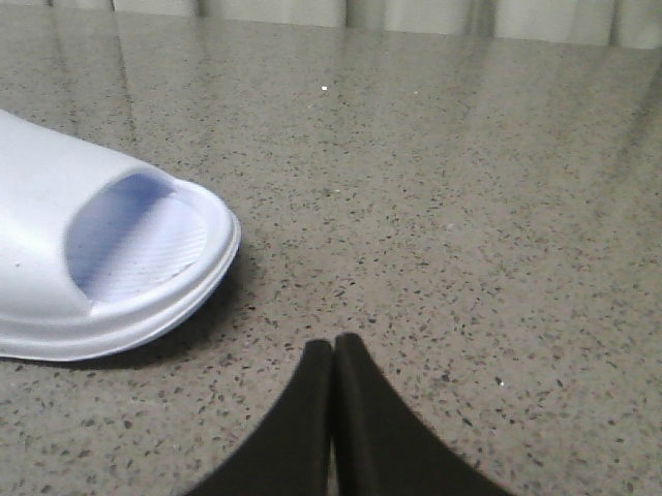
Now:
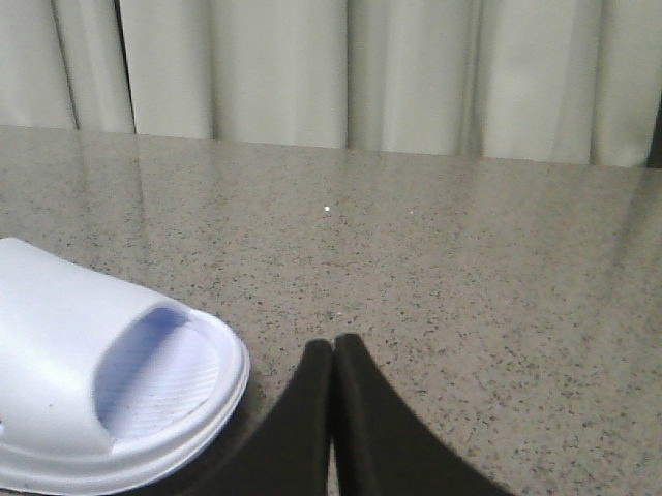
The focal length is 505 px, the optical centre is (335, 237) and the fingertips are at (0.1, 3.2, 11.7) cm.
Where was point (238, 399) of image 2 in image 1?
[228, 264]
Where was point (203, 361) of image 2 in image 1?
[190, 230]
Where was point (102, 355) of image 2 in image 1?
[74, 217]
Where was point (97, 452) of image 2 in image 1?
[74, 314]
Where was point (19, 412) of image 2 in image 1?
out of view
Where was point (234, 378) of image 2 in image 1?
[223, 244]
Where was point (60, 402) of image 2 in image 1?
[28, 262]
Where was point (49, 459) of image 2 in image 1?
[22, 322]
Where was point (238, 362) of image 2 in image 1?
[227, 228]
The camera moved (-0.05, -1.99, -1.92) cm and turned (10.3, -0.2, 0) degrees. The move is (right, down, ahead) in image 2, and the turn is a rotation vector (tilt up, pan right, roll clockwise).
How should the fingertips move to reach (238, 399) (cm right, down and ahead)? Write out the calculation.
Match in image 1: (228, 264)
Lens distortion: small
Corrected for the turn = (228, 264) rotated by (-10.3, 0.2, 0) degrees = (227, 357)
Disparity in y = 357 − 399 = -42 px
Pixels from centre = 357 − 237 = 120 px
Depth = (focal length × move down − pixels from centre × move ahead) ÷ disparity = (505 × (-1.99) − 120 × (-1.92)) ÷ (-42) = (-1004.95 − (-230.4)) ÷ (-42) = -774.55 ÷ (-42) = 18.4 cm
Right of the camera = (x − centre x) × depth ÷ focal length = (238 − 335) × 18.4 ÷ 505 = -3.5 cm
Down from the camera = (y − centre y) × depth ÷ focal length = (399 − 237) × 18.4 ÷ 505 = 5.9 cm
Offset = (right, down, depth) − fingertips = (-3.5, 5.9, 18.4) − (0.1, 3.2, 11.7) = (-3.6, 2.7, 6.7) cm
If I closed now, would that point be between the fingertips? no
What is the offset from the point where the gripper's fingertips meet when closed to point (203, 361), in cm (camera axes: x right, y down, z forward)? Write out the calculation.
Match in image 1: (190, 230)
Lens distortion: small
Corrected for the turn = (190, 230) rotated by (-10.3, 0.2, 0) degrees = (190, 322)
Disparity in y = 322 − 361 = -39 px
Pixels from centre = 322 − 237 = 85 px
Depth = (focal length × move down − pixels from centre × move ahead) ÷ disparity = (505 × (-1.99) − 85 × (-1.92)) ÷ (-39) = (-1004.95 − (-163.2)) ÷ (-39) = -841.75 ÷ (-39) = 21.6 cm
Right of the camera = (x − centre x) × depth ÷ focal length = (203 − 335) × 21.6 ÷ 505 = -5.6 cm
Down from the camera = (y − centre y) × depth ÷ focal length = (361 − 237) × 21.6 ÷ 505 = 5.3 cm
Offset = (right, down, depth) − fingertips = (-5.6, 5.3, 21.6) − (0.1, 3.2, 11.7) = (-5.7, 2.1, 9.9) cm
If I closed now, would that point be between the fingertips? no
